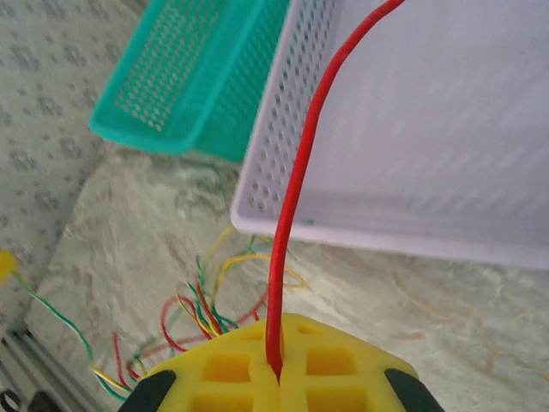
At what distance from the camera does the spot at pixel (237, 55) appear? I'd say 323 mm.
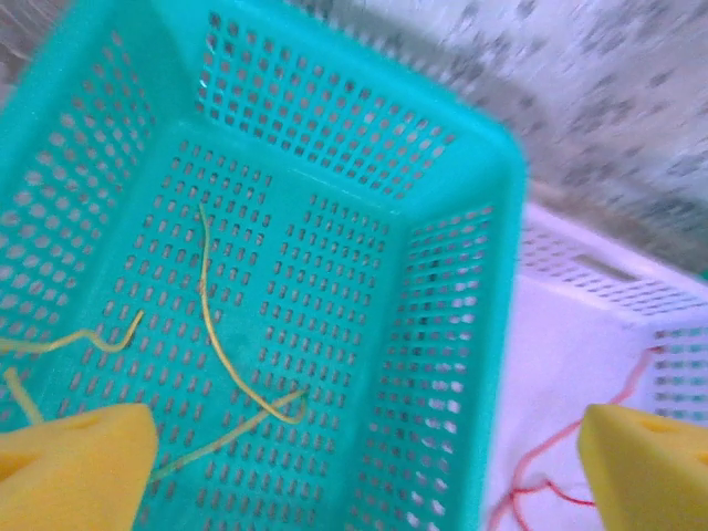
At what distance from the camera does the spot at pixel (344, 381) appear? I'd say 311 mm.
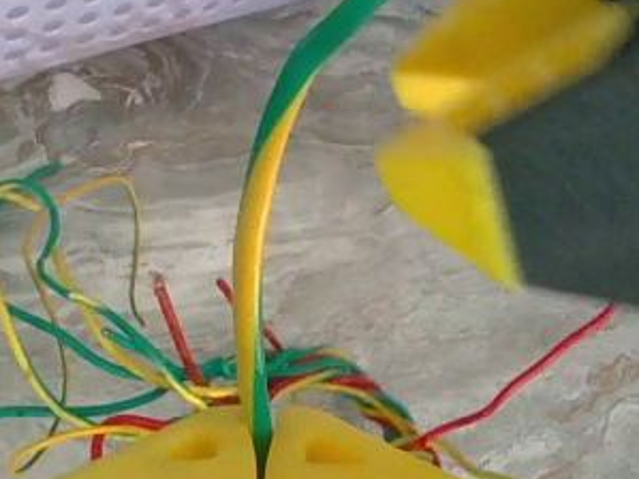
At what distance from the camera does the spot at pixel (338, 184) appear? I'd say 374 mm.
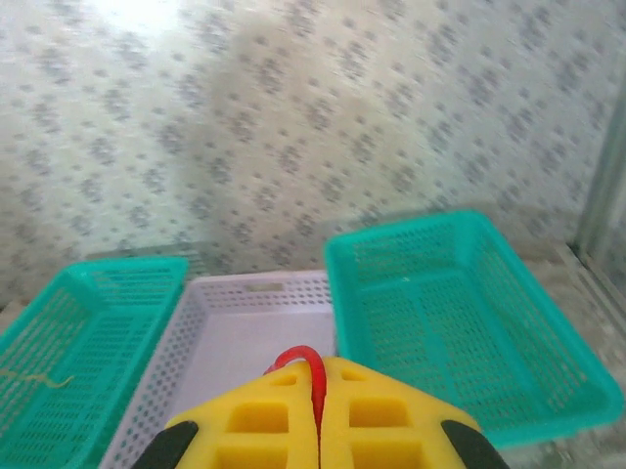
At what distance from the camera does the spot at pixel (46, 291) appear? I'd say 651 mm.
